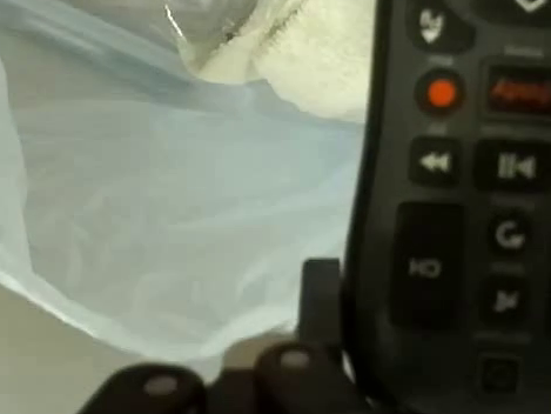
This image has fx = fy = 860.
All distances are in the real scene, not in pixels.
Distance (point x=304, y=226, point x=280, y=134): 4.4 centimetres
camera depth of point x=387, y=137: 13.6 centimetres
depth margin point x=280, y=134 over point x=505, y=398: 25.2 centimetres
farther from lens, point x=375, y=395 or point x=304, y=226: Point x=304, y=226
